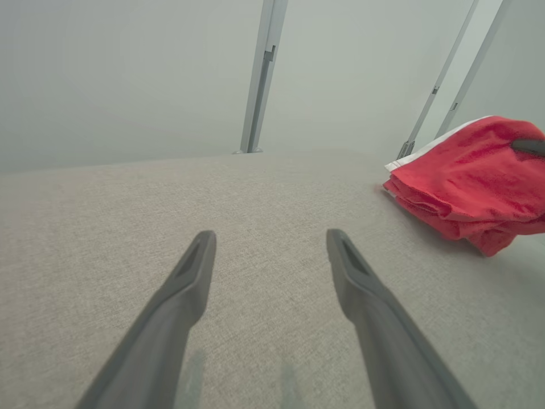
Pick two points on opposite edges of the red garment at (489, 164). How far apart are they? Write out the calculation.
Actual size ≈ 13.4 cm
Opposite edges: (478, 121), (511, 241)
Size in the image = sqrt((511 - 478)^2 + (241 - 121)^2) = 124 px
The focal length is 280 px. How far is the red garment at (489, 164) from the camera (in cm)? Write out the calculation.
Depth = focal length * actual size / size in the image = 280 * 13.4 / 124 = 30.3 cm
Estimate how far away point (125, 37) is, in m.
0.469
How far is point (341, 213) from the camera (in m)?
0.305
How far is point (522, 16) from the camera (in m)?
0.901
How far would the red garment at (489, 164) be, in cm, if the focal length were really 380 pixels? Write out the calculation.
Depth = focal length * actual size / size in the image = 380 * 13.4 / 124 = 41.1 cm
